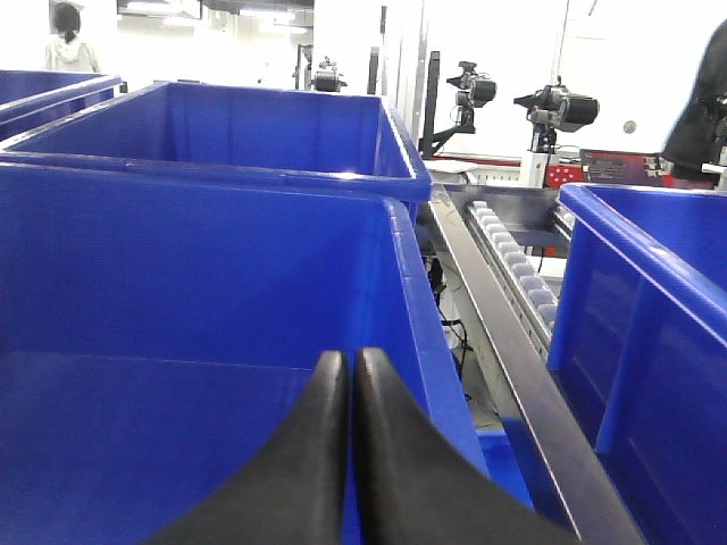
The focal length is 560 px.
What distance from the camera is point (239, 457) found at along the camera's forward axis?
380 mm

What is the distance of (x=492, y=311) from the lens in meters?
0.552

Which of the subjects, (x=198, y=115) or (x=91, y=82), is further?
(x=198, y=115)

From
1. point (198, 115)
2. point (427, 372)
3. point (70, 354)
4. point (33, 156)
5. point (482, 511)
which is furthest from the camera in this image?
point (198, 115)

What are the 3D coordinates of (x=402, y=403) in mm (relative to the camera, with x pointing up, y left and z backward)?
(-26, -9, -93)

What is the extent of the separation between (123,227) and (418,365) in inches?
11.18

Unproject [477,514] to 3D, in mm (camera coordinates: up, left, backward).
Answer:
(-29, -14, -62)

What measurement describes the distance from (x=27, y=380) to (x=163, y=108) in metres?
0.494

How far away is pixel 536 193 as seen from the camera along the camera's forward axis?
1.027m

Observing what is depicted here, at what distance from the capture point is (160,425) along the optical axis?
403 millimetres

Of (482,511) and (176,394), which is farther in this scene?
(176,394)

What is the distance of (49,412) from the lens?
408 millimetres

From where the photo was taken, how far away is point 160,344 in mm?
465

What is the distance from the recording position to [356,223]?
0.426 meters

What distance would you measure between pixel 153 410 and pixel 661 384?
0.344m

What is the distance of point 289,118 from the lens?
0.870 meters

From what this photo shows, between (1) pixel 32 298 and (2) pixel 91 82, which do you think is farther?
(2) pixel 91 82

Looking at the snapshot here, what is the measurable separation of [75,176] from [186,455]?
214mm

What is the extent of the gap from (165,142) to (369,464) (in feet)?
2.688

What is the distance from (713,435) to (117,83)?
2.917ft

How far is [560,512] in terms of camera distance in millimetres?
329

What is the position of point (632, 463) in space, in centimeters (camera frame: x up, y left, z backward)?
(-14.3, -18.7, -37.4)

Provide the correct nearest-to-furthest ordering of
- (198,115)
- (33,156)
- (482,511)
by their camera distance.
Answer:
1. (482,511)
2. (33,156)
3. (198,115)
